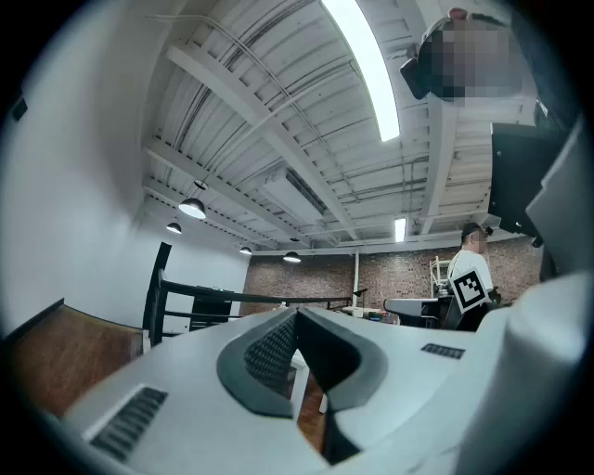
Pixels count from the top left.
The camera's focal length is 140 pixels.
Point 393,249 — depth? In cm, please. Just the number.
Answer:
453.8
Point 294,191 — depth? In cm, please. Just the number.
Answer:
272.9
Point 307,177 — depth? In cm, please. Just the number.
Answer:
235.1
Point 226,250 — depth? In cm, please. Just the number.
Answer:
612.7
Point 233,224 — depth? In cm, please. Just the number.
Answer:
545.3
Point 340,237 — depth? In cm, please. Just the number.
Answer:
541.4
